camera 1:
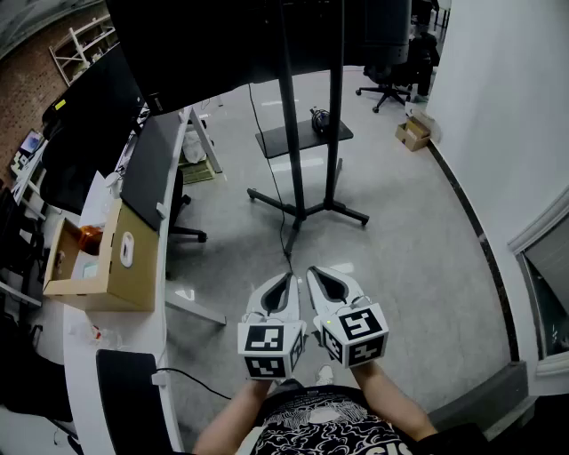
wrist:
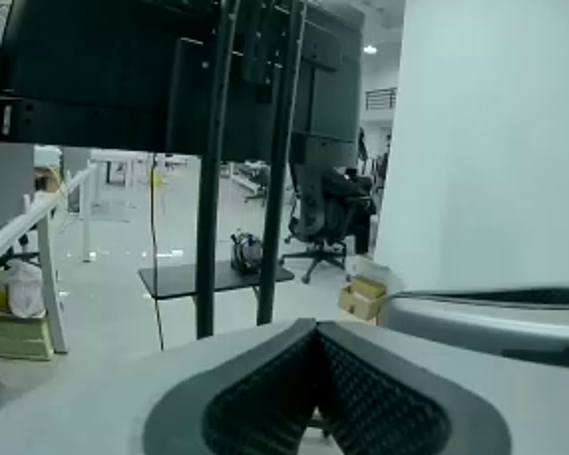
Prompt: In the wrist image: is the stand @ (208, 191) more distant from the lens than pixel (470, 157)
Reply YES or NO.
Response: NO

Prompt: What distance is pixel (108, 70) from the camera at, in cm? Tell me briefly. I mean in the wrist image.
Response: Around 59.5 cm.

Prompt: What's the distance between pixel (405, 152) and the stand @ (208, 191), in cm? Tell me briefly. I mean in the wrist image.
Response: roughly 151.0 cm

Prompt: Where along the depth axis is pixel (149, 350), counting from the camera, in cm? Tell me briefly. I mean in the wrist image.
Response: 141.3 cm from the camera.

